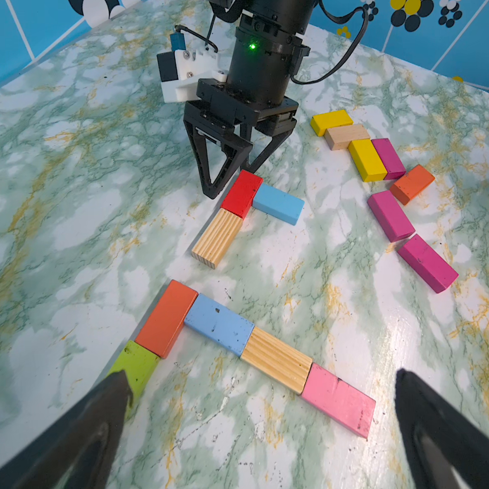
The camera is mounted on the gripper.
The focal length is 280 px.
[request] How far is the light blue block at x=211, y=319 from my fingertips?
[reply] 16.9 cm
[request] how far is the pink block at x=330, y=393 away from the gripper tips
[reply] 17.7 cm
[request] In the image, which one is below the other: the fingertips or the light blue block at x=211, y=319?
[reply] the fingertips
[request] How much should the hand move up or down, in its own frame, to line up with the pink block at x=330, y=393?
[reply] down: 13.7 cm
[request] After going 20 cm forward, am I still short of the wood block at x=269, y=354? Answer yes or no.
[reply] no
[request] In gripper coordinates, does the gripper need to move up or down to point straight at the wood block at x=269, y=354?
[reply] down
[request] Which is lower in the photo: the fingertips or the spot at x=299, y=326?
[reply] the fingertips
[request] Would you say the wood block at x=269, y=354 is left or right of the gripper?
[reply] right
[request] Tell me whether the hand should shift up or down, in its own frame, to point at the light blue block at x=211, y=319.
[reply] down
